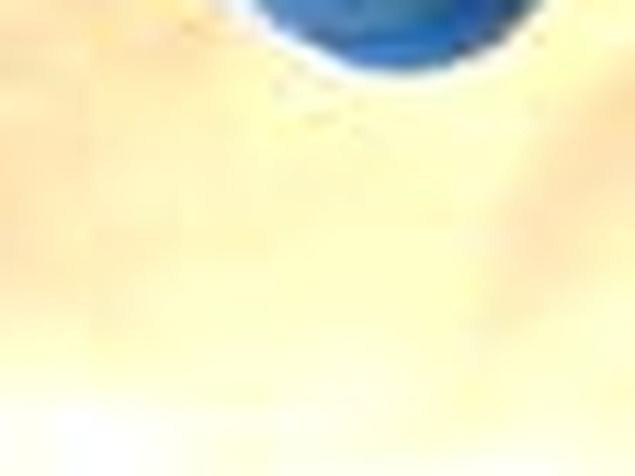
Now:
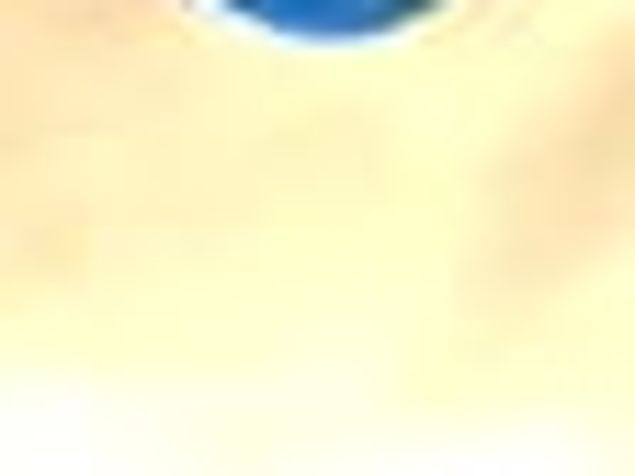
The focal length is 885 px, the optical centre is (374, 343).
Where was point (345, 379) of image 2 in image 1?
[390, 390]
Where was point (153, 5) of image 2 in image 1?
[221, 29]
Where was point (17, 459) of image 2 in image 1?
[64, 458]
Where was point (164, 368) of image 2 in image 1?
[215, 375]
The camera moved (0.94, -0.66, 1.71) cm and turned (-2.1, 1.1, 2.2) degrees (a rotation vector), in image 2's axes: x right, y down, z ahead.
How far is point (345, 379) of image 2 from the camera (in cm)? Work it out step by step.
Same point in image 1: (390, 390)
Lens distortion: small
Without the rotation = (390, 390) rotated by (2.1, -1.1, -2.2) degrees = (374, 357)
Shift in x = 374 − 345 = 29 px
Pixels from centre = 374 − 374 = 0 px
Depth = (focal length × move right − pixels from centre × move ahead) ÷ shift = (885 × 0.94 − 0 × 1.71) ÷ 29 = (831.9 − 0) ÷ 29 = 831.9 ÷ 29 = 28.7 cm
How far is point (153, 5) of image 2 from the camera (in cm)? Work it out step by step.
Same point in image 1: (221, 29)
Lens distortion: too large to triangulate
Estimated depth ≈ 29.5 cm
